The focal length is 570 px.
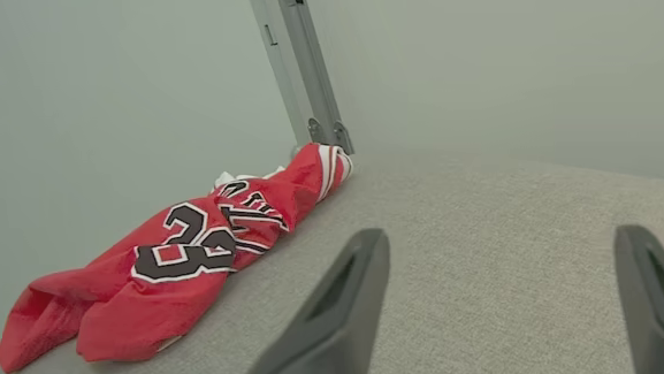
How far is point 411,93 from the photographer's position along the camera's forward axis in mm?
1024

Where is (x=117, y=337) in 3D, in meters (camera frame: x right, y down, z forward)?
(-0.138, 0.101, 0.420)

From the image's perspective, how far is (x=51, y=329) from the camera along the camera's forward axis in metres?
0.482

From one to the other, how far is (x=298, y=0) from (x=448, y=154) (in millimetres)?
630

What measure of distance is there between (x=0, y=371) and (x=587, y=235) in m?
0.450

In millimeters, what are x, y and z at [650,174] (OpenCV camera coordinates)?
(442, -18, 724)

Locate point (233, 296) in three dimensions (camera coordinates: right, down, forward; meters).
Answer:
(-0.072, 0.084, 0.463)

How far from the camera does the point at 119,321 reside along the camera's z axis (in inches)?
16.63

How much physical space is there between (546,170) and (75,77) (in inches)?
25.65

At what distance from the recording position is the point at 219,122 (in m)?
1.007

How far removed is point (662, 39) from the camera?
0.636 m

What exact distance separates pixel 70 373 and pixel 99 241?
487mm

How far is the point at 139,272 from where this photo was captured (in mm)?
441

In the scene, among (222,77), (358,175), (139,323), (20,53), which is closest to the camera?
(139,323)

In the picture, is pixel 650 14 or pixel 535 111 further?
pixel 535 111

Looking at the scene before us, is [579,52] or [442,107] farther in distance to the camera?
[442,107]

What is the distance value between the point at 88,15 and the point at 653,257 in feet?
2.916

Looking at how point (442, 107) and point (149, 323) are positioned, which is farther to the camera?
point (442, 107)

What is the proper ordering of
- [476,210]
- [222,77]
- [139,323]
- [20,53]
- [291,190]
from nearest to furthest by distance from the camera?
[139,323], [476,210], [291,190], [20,53], [222,77]

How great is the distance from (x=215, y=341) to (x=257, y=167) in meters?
0.664

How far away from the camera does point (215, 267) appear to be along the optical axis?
46.0 cm

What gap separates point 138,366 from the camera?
1.394 ft

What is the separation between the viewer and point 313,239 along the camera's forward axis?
19.88 inches
